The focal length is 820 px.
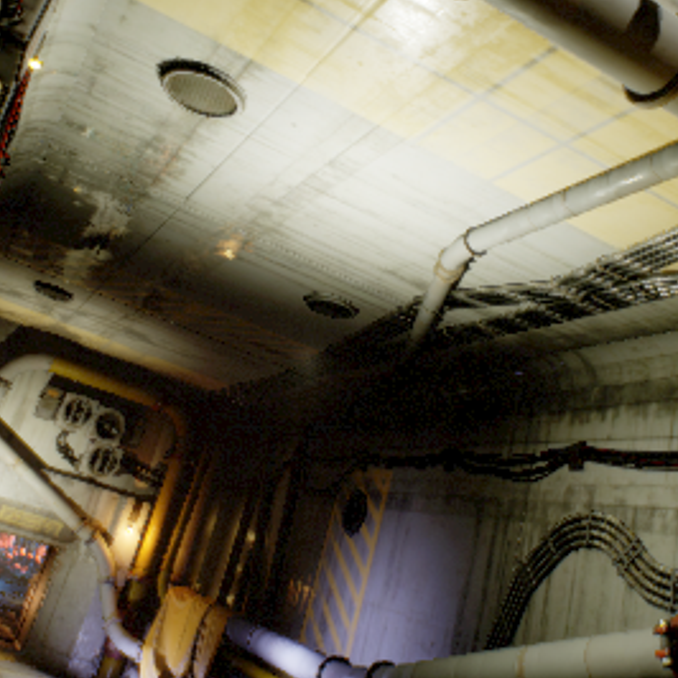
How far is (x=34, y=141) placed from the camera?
9424mm

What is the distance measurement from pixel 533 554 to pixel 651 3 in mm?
8223

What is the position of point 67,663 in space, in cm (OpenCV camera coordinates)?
(-628, 730, 1982)

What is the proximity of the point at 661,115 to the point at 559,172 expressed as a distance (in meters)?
1.24

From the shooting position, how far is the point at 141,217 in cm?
1107

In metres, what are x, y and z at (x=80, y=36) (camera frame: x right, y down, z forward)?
(-2.35, -2.75, 7.02)

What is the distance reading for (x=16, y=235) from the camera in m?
13.4

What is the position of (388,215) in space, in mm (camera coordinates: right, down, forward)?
(540, -1412, 8939)

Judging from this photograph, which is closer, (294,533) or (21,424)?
(294,533)

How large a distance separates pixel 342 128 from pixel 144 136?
2.51 m

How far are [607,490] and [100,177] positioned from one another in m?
7.49

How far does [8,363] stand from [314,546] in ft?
28.3

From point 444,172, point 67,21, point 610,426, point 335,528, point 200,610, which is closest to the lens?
point 67,21

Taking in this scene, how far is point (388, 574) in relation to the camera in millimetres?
14469

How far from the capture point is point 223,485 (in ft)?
70.4

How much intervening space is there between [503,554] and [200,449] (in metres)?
11.8

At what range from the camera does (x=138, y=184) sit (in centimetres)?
998

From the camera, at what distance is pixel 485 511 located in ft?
41.6

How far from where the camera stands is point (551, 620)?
10.8 metres

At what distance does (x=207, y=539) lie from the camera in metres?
21.2

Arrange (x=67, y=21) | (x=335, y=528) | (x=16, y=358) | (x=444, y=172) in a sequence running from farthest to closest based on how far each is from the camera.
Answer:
(x=16, y=358), (x=335, y=528), (x=444, y=172), (x=67, y=21)

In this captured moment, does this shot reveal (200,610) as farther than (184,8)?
Yes

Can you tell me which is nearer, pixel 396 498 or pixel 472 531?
pixel 472 531
